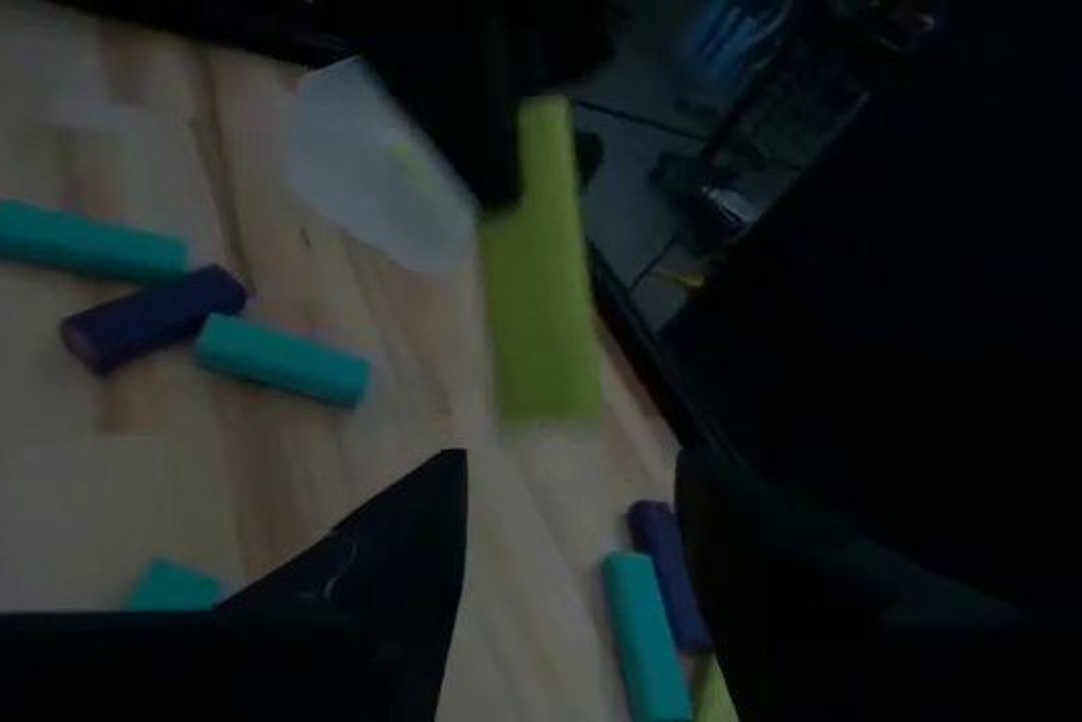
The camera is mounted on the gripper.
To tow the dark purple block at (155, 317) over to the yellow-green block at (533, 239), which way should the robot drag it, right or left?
right

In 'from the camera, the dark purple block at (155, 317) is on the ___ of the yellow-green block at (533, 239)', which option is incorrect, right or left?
right

